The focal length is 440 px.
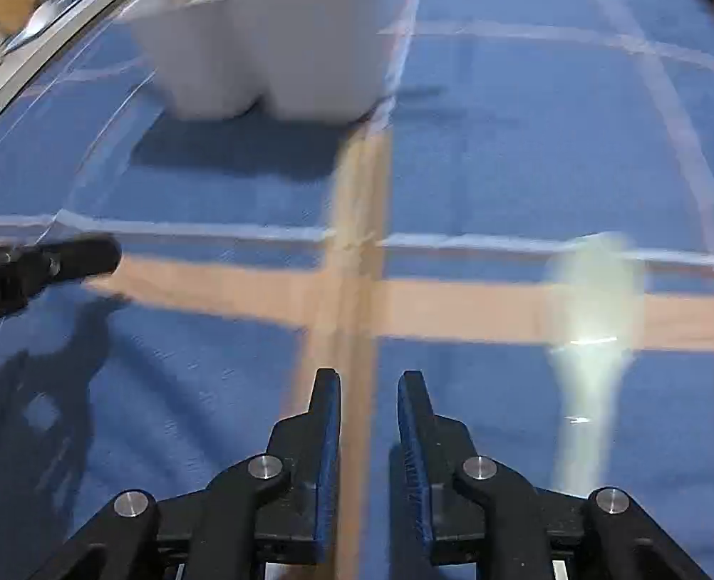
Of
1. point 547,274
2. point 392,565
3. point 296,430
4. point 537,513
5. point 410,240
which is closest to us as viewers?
point 537,513

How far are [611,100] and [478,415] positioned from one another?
0.670 feet

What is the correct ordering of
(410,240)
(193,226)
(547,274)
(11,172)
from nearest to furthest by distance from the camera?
(547,274) → (410,240) → (193,226) → (11,172)

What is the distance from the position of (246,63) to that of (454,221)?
0.506 ft

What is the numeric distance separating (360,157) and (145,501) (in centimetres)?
19.1

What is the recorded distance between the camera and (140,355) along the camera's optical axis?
183 mm

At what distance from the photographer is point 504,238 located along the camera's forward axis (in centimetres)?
18.0

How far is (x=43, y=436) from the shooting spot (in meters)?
0.170

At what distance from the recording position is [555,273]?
16.7cm

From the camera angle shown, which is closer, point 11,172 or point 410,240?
point 410,240

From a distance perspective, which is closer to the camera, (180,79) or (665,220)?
(665,220)

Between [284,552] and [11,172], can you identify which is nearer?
[284,552]

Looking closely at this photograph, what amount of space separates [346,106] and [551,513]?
219 mm

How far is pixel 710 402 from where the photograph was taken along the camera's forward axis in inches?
4.90

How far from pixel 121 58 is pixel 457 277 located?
0.419 meters

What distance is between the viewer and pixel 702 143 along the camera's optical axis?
0.610 ft

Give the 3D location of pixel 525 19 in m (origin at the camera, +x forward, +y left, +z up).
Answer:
(0.272, -0.130, 0.207)

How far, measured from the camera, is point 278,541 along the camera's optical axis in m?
0.066

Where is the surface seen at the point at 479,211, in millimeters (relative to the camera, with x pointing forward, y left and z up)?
(189, -55, 35)

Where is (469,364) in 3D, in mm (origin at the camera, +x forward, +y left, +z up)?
(156, -41, -28)

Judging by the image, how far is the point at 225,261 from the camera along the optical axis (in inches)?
7.92

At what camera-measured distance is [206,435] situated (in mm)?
159

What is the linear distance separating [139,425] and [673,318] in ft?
0.747
